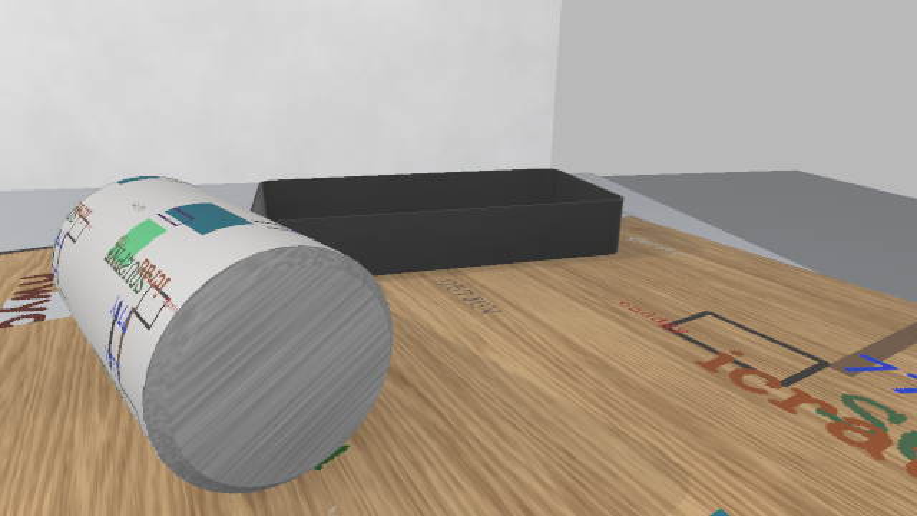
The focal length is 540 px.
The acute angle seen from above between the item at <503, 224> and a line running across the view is 16 deg.
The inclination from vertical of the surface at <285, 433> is 0 deg.
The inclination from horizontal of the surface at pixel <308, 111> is 90 deg.
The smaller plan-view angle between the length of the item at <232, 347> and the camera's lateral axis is 47 deg.
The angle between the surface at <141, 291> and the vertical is 42 deg.
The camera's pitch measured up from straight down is 70 deg.
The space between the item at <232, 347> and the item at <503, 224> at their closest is 30 mm.
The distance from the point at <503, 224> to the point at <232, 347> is 198 mm.
